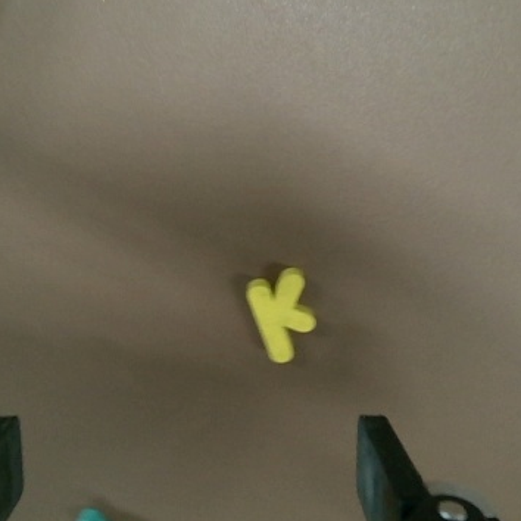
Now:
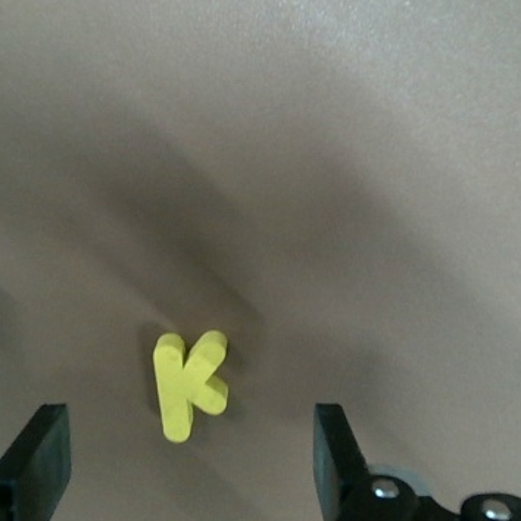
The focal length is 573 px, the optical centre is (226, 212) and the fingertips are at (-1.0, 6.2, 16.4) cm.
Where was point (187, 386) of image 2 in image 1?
[280, 314]
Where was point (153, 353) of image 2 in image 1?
[247, 295]
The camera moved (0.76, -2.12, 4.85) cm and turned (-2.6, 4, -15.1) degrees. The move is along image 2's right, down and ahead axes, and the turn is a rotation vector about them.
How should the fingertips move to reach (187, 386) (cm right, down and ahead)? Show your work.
In image 1: (280, 314)
Lens distortion: small
Without the rotation = (280, 314) rotated by (2.6, -4, 15.1) degrees = (215, 293)
Parallax in y = 293 − 386 = -93 px
Pixels from centre = 293 − 212 = 81 px
Depth = (focal length × move down − pixels from centre × move ahead) ÷ parallax = (573 × (-2.12) − 81 × 4.85) ÷ (-93) = (-1214.76 − 392.85) ÷ (-93) = -1607.61 ÷ (-93) = 17.3 cm
Right of the camera = (x − centre x) × depth ÷ focal length = (187 − 226) × 17.3 ÷ 573 = -1.2 cm
Down from the camera = (y − centre y) × depth ÷ focal length = (386 − 212) × 17.3 ÷ 573 = 5.3 cm
From the fingertips = (right, down, depth) − fingertips = (-1.2, 5.3, 17.3) − (-1.0, 6.2, 16.4) = (-0.2, -0.9, 0.9) cm
Is that point where the fingertips would close? maybe
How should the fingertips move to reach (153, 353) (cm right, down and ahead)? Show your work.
In image 1: (247, 295)
Lens distortion: small
Without the rotation = (247, 295) rotated by (2.6, -4, 15.1) degrees = (189, 266)
Parallax in y = 266 − 353 = -87 px
Pixels from centre = 266 − 212 = 54 px
Depth = (focal length × move down − pixels from centre × move ahead) ÷ parallax = (573 × (-2.12) − 54 × 4.85) ÷ (-87) = (-1214.76 − 261.9) ÷ (-87) = -1476.66 ÷ (-87) = 17.0 cm
Right of the camera = (x − centre x) × depth ÷ focal length = (153 − 226) × 17.0 ÷ 573 = -2.2 cm
Down from the camera = (y − centre y) × depth ÷ focal length = (353 − 212) × 17.0 ÷ 573 = 4.2 cm
From the fingertips = (right, down, depth) − fingertips = (-2.2, 4.2, 17.0) − (-1.0, 6.2, 16.4) = (-1.2, -2.0, 0.6) cm
Is that point where the fingertips would close? no
